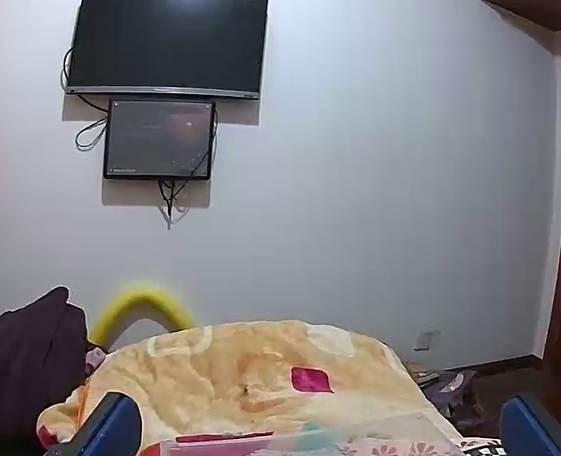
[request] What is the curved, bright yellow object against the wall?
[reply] It is a thick yellow tube that looks like a foam pool noodle bent into an arch.
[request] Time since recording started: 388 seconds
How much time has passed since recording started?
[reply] 388 seconds have passed since recording started.
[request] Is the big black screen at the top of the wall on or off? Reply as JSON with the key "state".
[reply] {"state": "off"}
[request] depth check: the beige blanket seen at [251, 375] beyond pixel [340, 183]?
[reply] No.
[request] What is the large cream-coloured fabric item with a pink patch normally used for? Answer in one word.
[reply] Warmth
